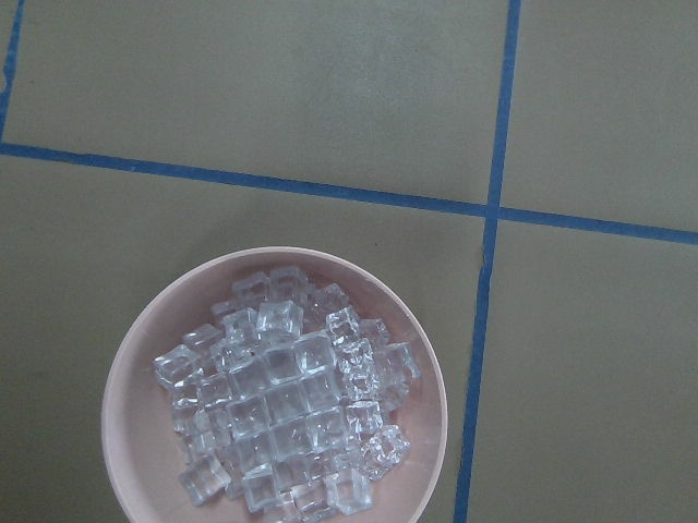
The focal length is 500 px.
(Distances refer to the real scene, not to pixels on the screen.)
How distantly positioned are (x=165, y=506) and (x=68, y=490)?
12.0cm

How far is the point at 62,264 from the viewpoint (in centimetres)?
39.8

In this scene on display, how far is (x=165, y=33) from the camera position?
16.37 inches

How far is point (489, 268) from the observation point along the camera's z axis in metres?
0.405

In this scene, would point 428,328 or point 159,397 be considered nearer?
point 159,397

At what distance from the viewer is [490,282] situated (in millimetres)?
404

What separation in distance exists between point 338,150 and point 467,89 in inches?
4.66

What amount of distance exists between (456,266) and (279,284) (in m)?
0.147

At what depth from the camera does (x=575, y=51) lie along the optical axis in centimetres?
42.2

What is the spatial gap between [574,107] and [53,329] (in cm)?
45.6

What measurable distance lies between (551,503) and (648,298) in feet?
0.592

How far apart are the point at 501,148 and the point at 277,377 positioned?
0.254m

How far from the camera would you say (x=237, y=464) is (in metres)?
0.338

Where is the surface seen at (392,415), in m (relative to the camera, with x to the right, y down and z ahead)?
(0.029, 0.108, 0.349)

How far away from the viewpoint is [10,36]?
41.3cm

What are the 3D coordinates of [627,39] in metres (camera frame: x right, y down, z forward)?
(0.234, -0.186, 0.423)

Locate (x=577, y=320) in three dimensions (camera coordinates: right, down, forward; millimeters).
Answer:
(182, 49, 403)

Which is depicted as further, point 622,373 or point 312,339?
point 622,373

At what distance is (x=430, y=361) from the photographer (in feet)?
0.997

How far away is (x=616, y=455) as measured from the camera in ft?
1.295

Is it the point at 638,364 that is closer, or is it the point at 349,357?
the point at 349,357
